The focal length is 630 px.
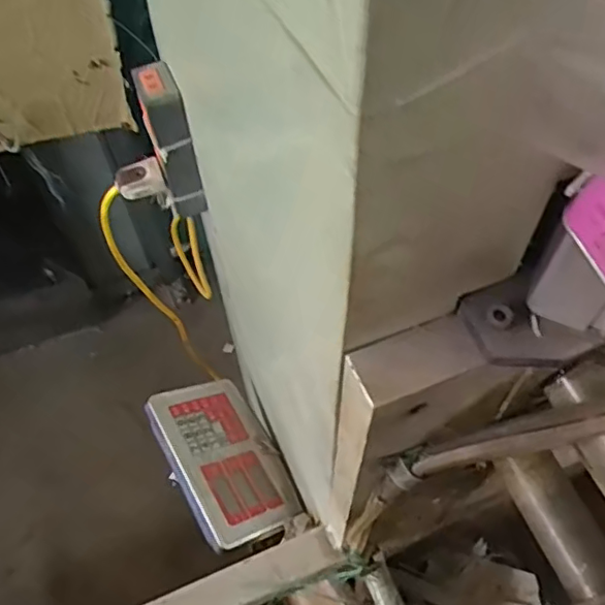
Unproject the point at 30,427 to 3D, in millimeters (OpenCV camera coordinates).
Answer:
(-661, 305, 1525)

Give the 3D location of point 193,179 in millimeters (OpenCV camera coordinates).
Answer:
(-107, -121, 618)

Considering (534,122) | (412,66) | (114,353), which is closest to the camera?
(412,66)

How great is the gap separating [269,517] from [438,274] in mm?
622

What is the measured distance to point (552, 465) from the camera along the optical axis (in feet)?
1.50

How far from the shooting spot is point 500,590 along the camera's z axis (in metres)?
0.82

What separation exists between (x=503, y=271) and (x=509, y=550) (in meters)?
0.71

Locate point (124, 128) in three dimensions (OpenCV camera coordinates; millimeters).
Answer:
(-334, -327, 1177)

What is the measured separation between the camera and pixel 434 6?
15.6cm

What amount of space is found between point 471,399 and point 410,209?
0.540ft

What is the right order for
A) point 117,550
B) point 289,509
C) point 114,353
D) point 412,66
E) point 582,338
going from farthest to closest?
point 114,353
point 117,550
point 289,509
point 582,338
point 412,66

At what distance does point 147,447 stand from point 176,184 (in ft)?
2.82

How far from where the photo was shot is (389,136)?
0.621ft

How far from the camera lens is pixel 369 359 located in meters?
0.31

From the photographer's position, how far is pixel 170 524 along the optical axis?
1263 mm

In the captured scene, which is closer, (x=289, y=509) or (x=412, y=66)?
(x=412, y=66)

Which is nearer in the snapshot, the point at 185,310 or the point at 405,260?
the point at 405,260

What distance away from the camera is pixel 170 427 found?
2.778ft

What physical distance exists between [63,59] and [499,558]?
3.534 ft

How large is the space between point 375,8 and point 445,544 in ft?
2.73

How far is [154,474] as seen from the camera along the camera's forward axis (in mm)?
1317

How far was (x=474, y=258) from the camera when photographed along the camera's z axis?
28.3cm
